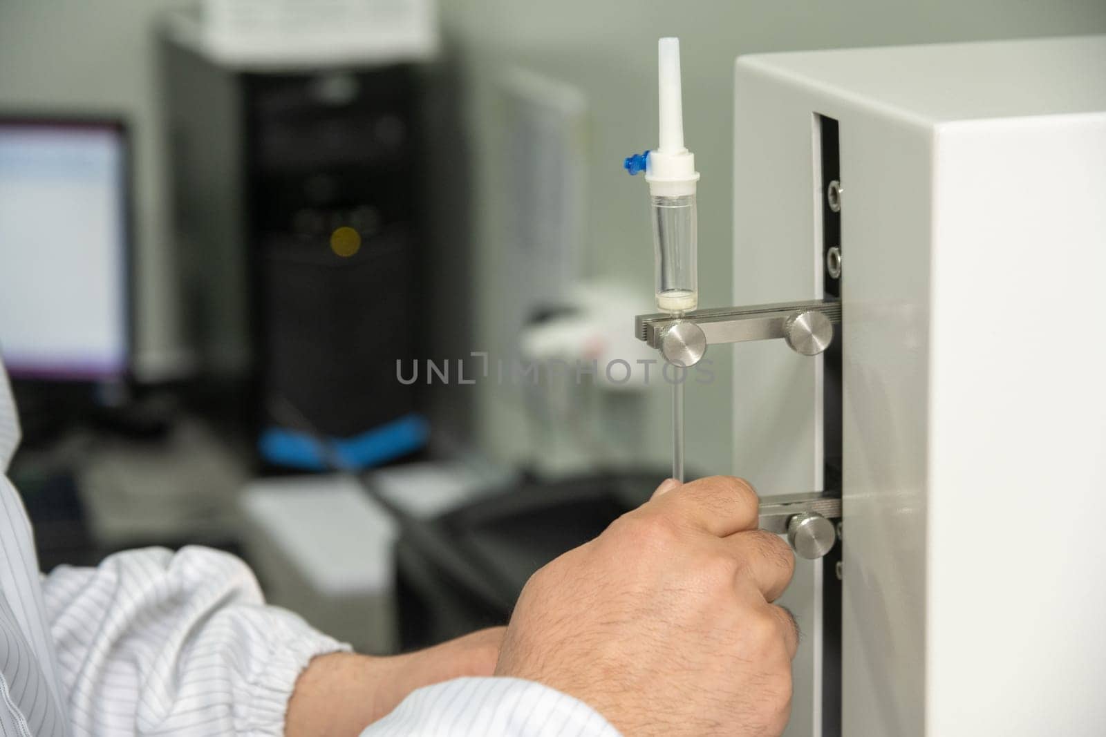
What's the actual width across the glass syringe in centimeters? About 1.4 cm.
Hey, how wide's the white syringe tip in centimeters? Looks like 0.7 cm.
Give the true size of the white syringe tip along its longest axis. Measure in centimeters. Maybe 4.0 cm.
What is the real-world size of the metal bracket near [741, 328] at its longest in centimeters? Best guess, 7.1 cm.
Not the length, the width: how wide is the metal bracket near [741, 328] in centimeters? Somewhere near 1.2 cm.
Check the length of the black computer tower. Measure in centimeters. 34.6 cm or so.
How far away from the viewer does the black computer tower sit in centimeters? That's 153.5 cm.
